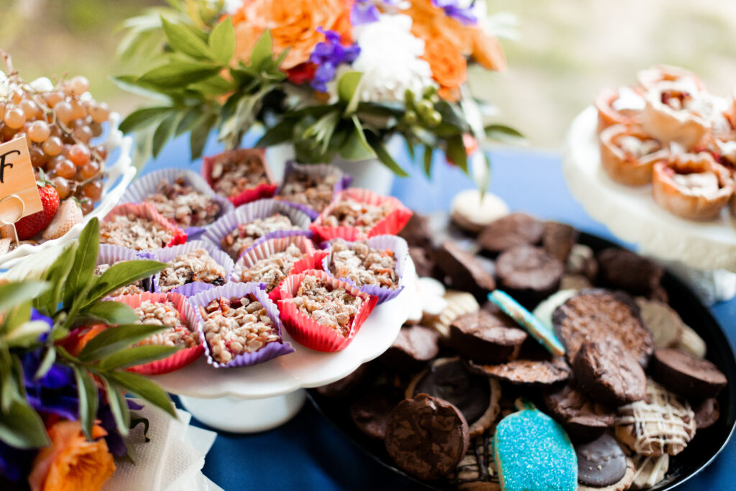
Question: Camera distance of the teal frosted cookie at [527, 321]? Use cm. Tell me briefly.
Answer: Maybe 52.7 centimetres.

Question: Camera distance of the purple paper cupcake liner at [172, 176]? Use cm. Tell me briefly.
Answer: Maybe 55.6 centimetres.

Question: Camera distance of the chocolate cookie at [602, 323]? Use cm. Tell me briefly.
Answer: Maybe 56.2 centimetres.

Question: Camera distance of the strawberry at [39, 216]? Use cm. Tell me briefly.
Answer: Maybe 46.2 centimetres.

Question: Camera distance of the white vase at [356, 167]? Use cm. Tell me briefly.
Answer: Maybe 63.6 centimetres.

Question: Camera distance of the surface at [333, 338]? Use cm. Tell me briefly.
Answer: Maybe 43.1 centimetres.

Question: Does the surface at [231, 409] lie beyond 32 centimetres of the camera?
Answer: Yes.

